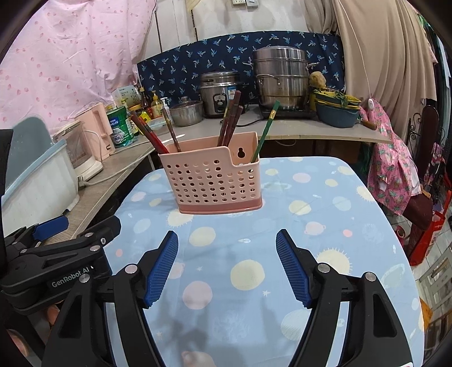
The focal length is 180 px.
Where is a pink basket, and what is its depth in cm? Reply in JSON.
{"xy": [208, 180], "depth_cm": 32.4}
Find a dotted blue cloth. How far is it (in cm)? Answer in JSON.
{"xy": [226, 308], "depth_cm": 20.4}
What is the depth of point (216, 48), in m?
0.841
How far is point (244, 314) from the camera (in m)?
0.194
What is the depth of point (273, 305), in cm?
19.8
